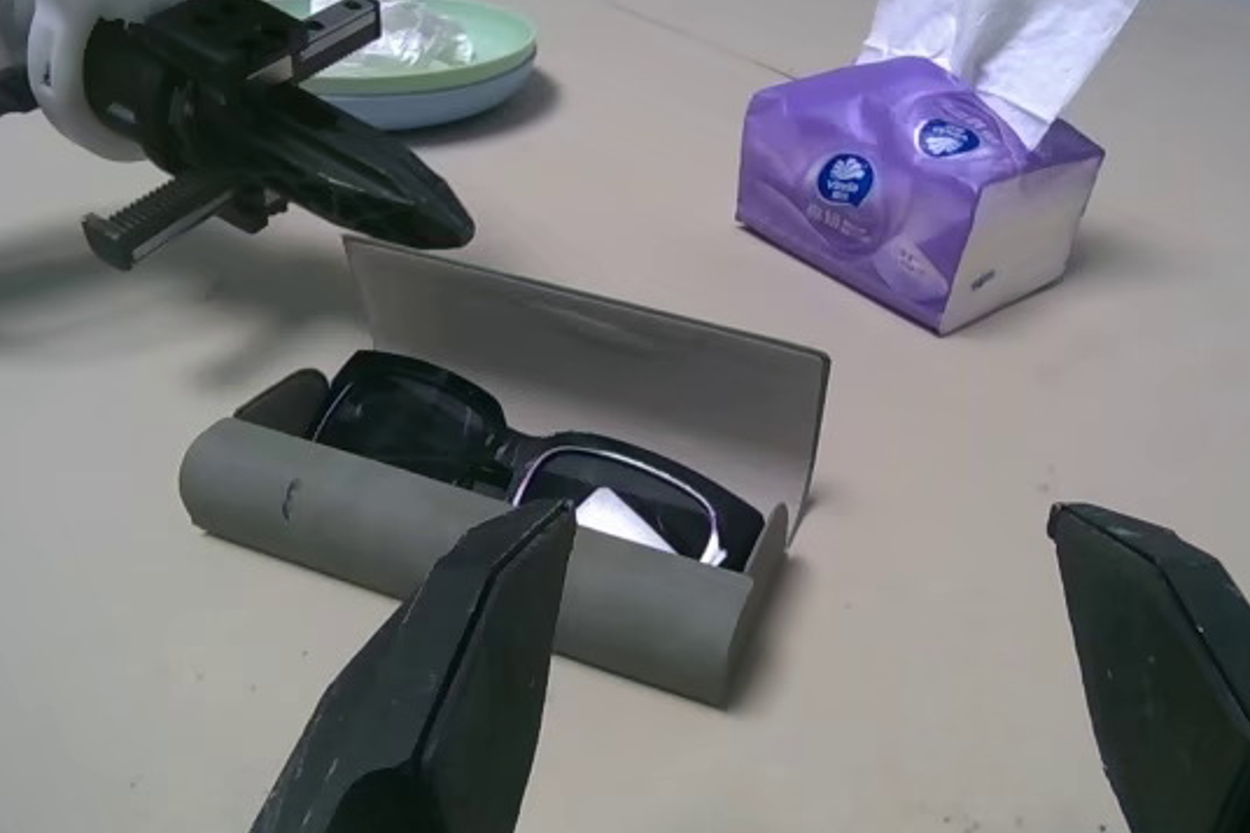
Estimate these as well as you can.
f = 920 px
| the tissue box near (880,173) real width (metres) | 0.089 |
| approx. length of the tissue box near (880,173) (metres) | 0.153 |
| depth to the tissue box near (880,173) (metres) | 0.358 |
